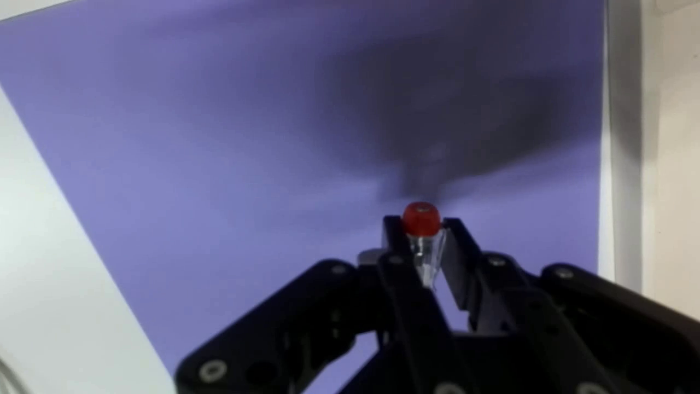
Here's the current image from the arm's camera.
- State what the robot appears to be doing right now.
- The gripper seems to be grasping or holding a small object above a flat surface.
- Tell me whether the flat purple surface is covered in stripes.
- No, the purple surface is plain.
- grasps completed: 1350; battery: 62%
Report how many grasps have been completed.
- 1350 grasps have been completed.
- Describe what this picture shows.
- A black gripper holds a small clear object with a red top over a purple sheet, with white areas at the sides and a soft shadow on the sheet.
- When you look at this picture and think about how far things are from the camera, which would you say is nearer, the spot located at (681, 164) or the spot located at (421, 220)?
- the spot located at (421, 220)
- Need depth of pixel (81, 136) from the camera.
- around 18.5 cm
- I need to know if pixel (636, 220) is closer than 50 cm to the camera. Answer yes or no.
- yes
